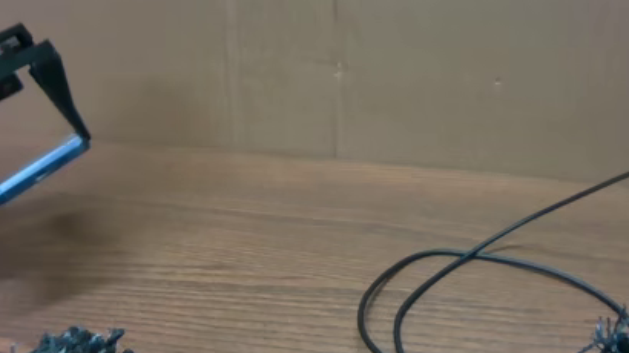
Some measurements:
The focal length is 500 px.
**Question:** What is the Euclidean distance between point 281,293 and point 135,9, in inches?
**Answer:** Approx. 18.1in

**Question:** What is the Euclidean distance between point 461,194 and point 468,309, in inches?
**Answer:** Approx. 7.8in

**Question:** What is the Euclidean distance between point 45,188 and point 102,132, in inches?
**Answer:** Approx. 6.6in

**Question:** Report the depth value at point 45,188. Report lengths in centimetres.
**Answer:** Approx. 62.1cm

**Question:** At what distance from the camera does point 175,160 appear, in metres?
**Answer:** Approx. 0.681m

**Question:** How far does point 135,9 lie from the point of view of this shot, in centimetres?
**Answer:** Approx. 67.6cm

